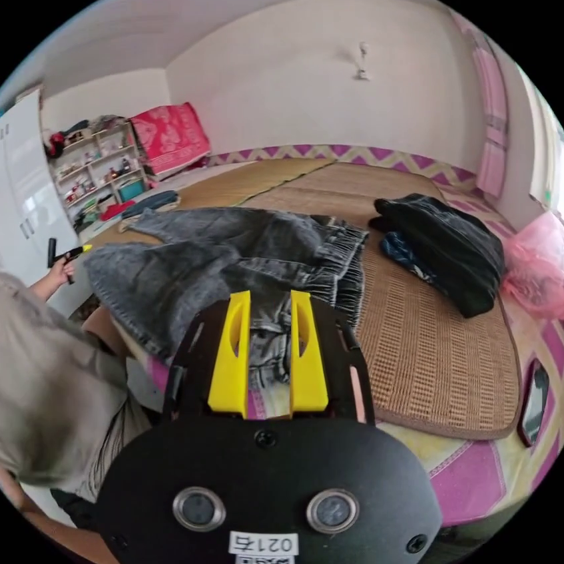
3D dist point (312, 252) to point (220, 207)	55 centimeters
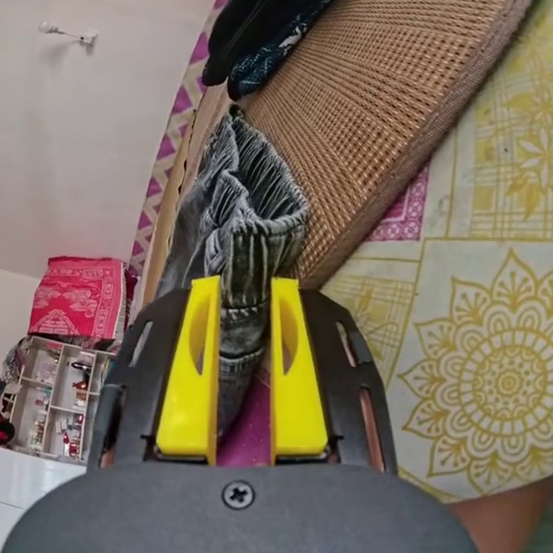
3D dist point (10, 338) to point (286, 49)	405 centimeters
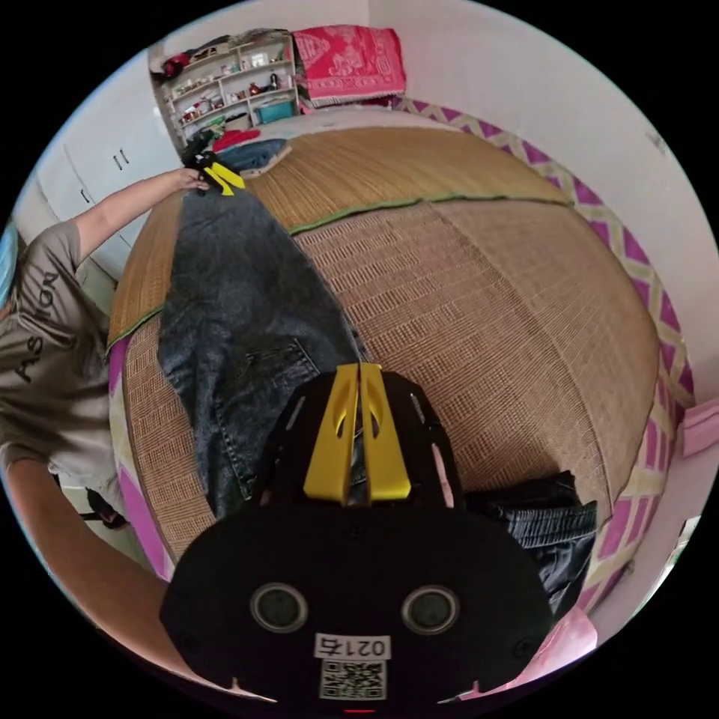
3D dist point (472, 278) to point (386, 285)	18 centimeters
